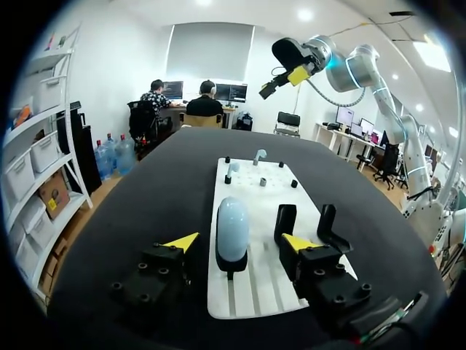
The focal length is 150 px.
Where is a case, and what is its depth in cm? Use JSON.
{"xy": [231, 228], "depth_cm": 10.5}
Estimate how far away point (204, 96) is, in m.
1.540
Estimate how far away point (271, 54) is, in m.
2.100
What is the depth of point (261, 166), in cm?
33.0
